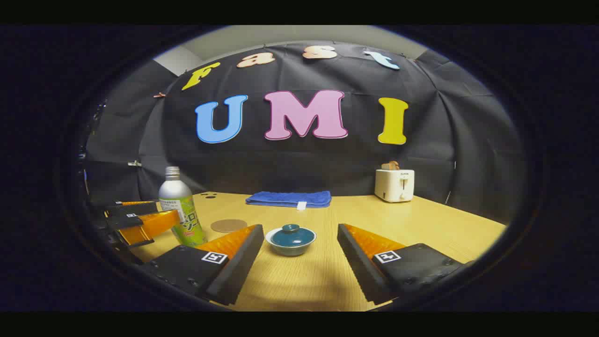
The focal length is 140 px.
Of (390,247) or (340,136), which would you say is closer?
(390,247)

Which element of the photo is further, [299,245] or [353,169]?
[353,169]

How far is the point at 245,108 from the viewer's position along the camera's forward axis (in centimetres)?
54.3

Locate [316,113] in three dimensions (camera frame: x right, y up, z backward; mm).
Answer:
(71, 320, -538)

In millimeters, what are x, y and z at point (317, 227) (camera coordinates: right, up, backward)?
(46, -137, -340)

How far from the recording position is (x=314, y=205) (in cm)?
51.6

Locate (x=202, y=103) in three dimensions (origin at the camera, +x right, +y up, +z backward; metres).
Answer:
(-0.527, 0.471, -0.491)

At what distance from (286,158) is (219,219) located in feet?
1.315

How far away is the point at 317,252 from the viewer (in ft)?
0.734

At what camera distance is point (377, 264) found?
6.1 cm

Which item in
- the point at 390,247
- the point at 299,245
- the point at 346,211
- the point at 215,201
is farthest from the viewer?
the point at 215,201

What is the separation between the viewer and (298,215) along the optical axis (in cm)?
43.5

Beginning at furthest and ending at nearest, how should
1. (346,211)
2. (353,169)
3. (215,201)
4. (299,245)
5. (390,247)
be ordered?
(353,169) → (215,201) → (346,211) → (299,245) → (390,247)

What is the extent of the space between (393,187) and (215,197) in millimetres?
792

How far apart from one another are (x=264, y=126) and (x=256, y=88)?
0.811ft

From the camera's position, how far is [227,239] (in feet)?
0.337

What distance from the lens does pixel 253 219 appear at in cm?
38.2

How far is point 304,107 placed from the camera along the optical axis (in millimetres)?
532

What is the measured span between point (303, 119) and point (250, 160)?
1.044 ft

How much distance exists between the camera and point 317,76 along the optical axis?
474mm

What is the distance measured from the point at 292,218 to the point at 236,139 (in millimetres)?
486

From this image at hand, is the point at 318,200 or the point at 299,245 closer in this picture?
the point at 299,245

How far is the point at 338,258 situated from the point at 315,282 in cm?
7.3
